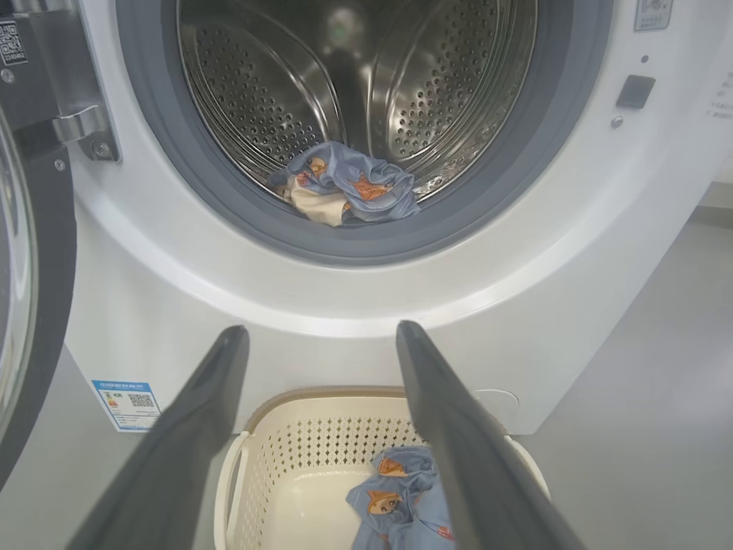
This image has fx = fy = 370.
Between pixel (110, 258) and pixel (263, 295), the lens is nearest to pixel (110, 258).
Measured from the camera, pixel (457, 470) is 6.7 cm away.
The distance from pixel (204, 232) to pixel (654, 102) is 37.4 cm.
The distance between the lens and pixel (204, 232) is 32.2 cm.
